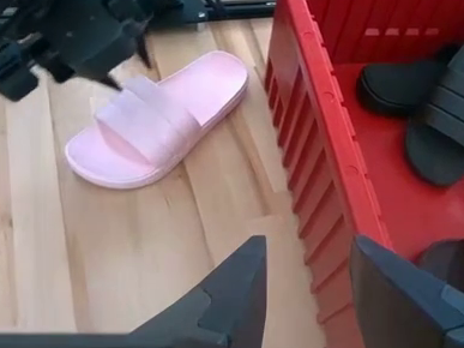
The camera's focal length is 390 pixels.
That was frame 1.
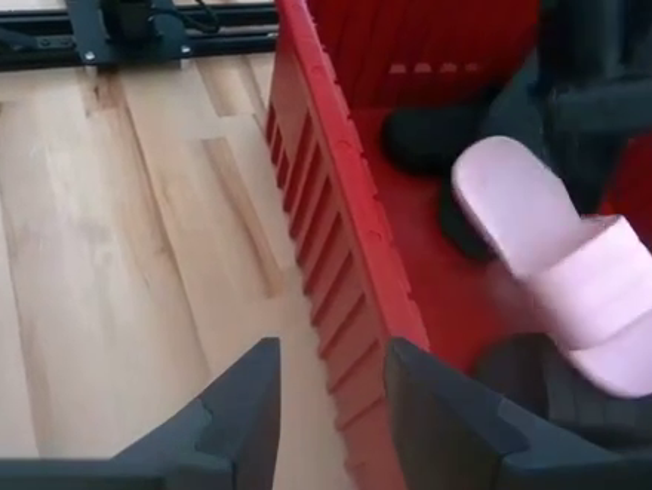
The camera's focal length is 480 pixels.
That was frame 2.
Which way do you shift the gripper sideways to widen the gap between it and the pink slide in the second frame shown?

left

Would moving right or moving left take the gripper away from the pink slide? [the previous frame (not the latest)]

right

